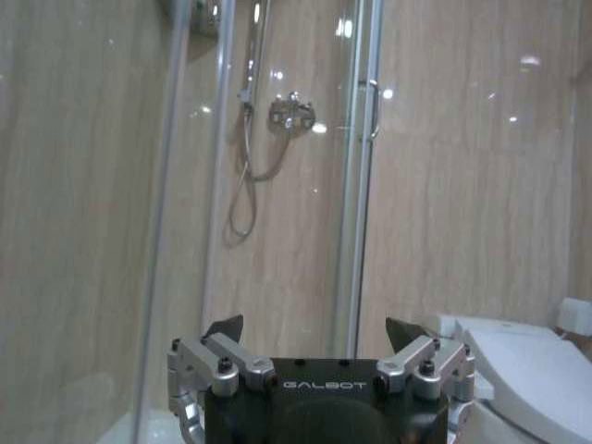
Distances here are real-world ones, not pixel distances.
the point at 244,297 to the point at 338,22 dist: 0.97 m
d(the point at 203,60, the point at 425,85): 0.95 m
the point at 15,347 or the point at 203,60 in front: The point at 15,347
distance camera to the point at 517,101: 1.31 m
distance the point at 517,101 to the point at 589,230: 0.49 m
